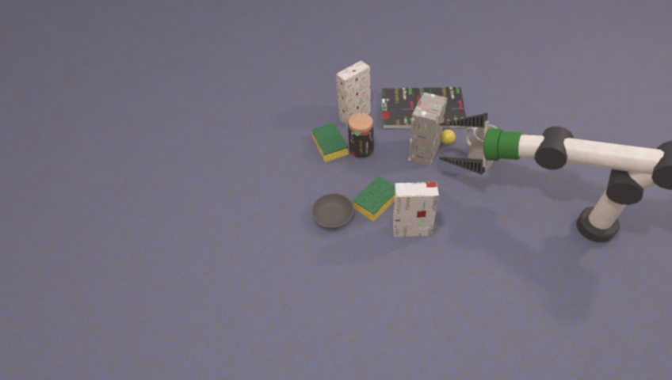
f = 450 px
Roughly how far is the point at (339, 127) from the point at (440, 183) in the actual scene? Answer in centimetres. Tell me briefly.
Around 36 centimeters.
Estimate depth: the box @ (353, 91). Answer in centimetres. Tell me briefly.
The camera is 131 centimeters from the box @ (353, 91).
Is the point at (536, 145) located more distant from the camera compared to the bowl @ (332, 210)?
Nope.
